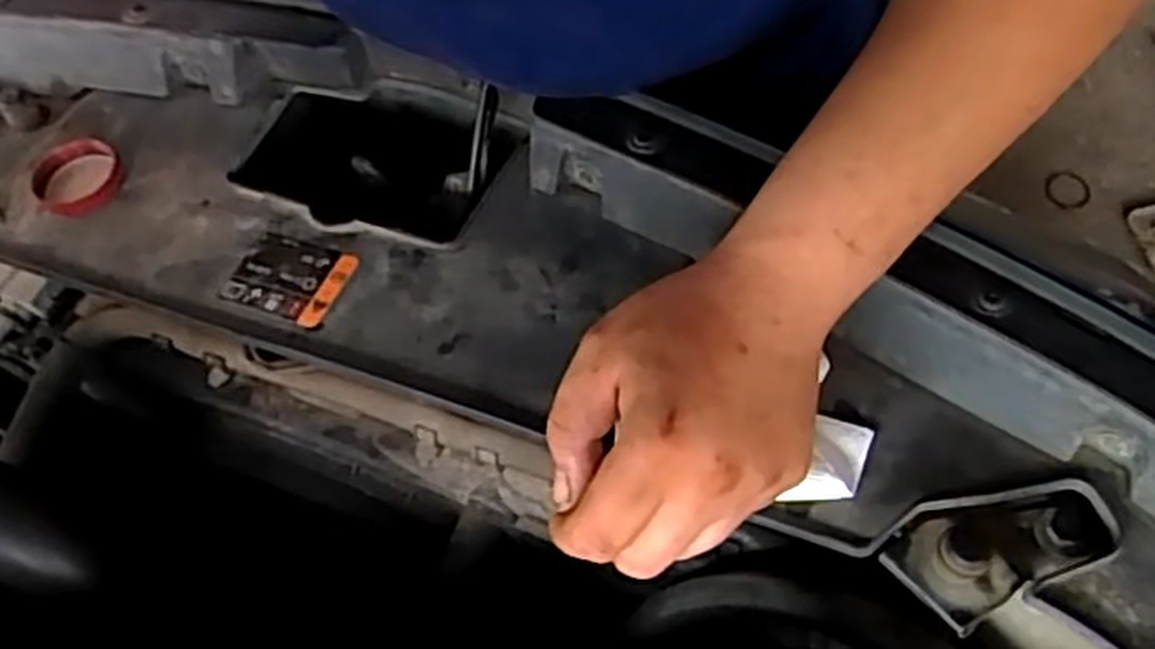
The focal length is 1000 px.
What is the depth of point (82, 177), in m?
0.533
